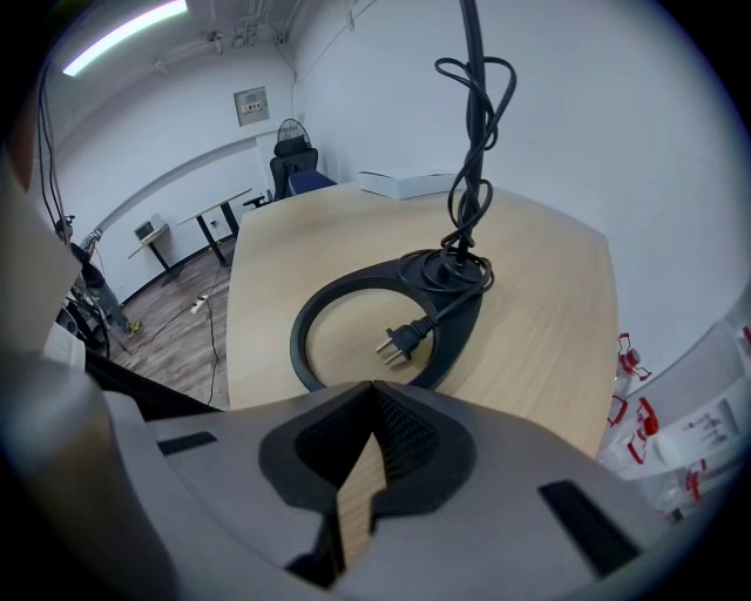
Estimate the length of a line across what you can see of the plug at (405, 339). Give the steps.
Actual size ≈ 2.3 cm
Edge pixels: (394, 330), (416, 347)
Apparent size = sqrt((416 - 394)^2 + (347 - 330)^2) = 28 px
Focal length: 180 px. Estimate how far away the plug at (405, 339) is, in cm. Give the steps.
Depth = focal length * actual size / apparent size = 180 * 2.3 / 28 = 14.8 cm
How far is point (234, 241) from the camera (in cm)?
231.7
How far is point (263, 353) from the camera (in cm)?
15.1
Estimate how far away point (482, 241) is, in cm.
27.6
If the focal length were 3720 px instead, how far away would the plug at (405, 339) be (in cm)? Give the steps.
Depth = focal length * actual size / apparent size = 3720 * 2.3 / 28 = 305.6 cm
